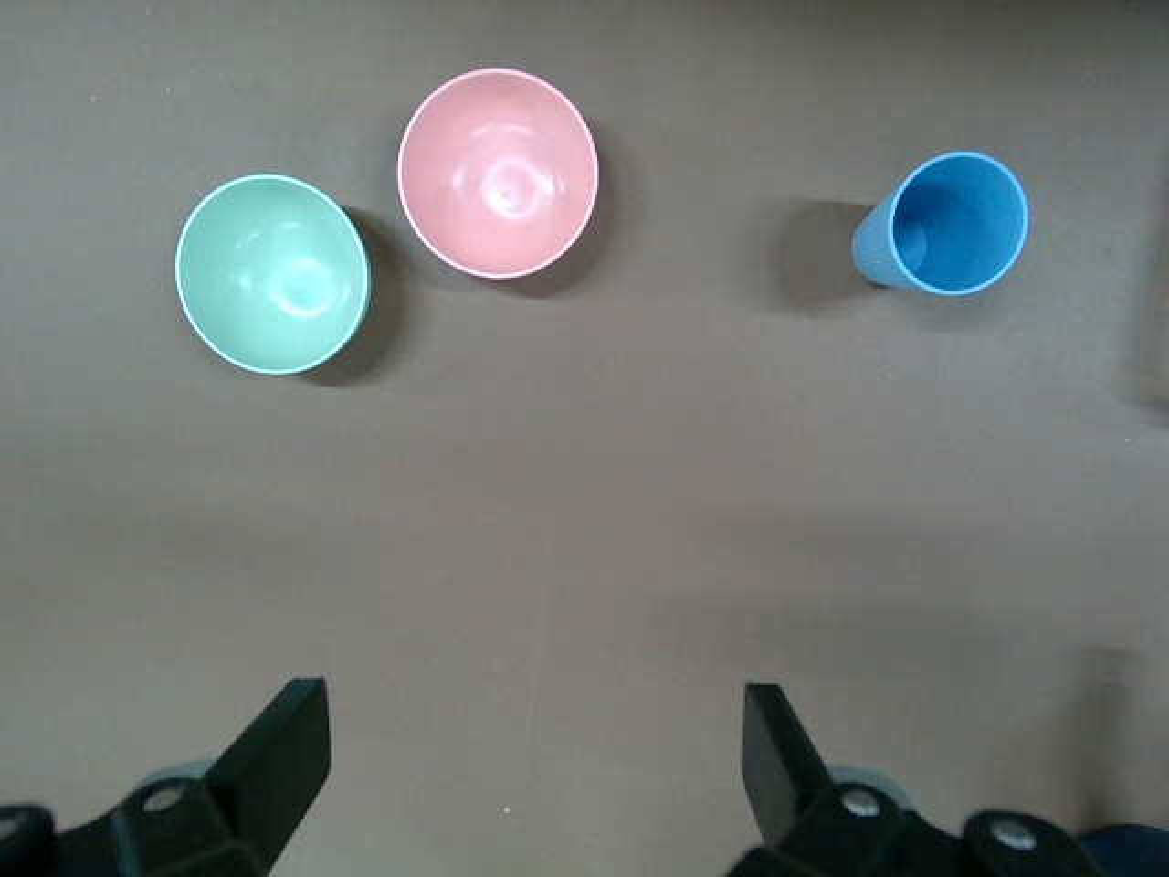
Operator: Would turning the camera right swing it away from or toward the green bowl @ (269, 260)?
Robot: Away from
Operator: If the two vertical halves of the frame changed places, would the green bowl @ (269, 260) be found to the right of the centre line?
Robot: Yes
